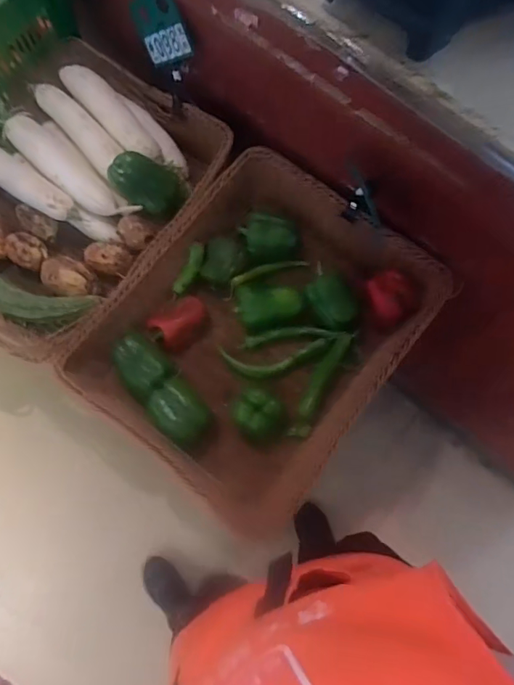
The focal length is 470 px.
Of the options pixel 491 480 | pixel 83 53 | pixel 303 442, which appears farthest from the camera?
pixel 491 480

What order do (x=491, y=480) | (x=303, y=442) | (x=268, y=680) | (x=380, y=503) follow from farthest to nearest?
(x=380, y=503) → (x=491, y=480) → (x=303, y=442) → (x=268, y=680)

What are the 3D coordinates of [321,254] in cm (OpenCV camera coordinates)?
(10.8, -14.9, 79.4)

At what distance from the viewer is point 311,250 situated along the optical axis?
2.630 ft

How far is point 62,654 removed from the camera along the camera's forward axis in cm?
136.6

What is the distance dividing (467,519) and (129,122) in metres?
1.257

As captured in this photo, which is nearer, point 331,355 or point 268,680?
point 268,680

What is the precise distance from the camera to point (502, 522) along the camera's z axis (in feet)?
4.056

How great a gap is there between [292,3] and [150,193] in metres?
0.326

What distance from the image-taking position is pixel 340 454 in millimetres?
1389

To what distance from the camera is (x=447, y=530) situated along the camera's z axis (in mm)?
1305

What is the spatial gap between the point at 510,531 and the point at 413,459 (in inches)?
11.43

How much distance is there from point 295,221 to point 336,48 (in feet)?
0.926

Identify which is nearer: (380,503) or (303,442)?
(303,442)

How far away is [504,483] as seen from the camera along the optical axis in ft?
4.021

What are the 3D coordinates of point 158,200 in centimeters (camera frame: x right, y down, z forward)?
(-15.8, -22.8, 75.5)

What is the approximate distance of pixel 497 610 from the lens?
3.997 feet

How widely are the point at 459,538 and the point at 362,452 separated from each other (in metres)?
0.338

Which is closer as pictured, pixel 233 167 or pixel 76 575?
pixel 233 167

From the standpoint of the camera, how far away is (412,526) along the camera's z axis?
133.6cm

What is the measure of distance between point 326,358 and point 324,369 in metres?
0.017

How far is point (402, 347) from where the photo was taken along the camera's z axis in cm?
68.1

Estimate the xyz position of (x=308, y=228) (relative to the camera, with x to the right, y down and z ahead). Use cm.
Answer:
(8.6, -19.2, 79.5)
